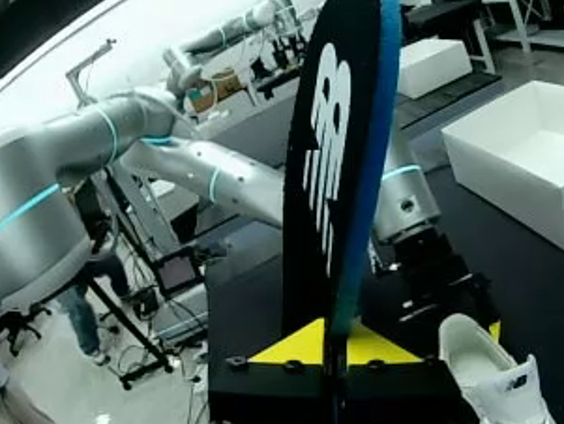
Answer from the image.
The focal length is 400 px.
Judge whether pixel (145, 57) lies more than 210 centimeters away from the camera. Yes
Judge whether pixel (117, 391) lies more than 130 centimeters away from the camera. Yes
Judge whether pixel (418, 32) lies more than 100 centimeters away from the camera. Yes
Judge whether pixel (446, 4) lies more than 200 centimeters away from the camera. Yes
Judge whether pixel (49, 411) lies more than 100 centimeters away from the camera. Yes
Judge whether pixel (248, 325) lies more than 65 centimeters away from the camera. Yes
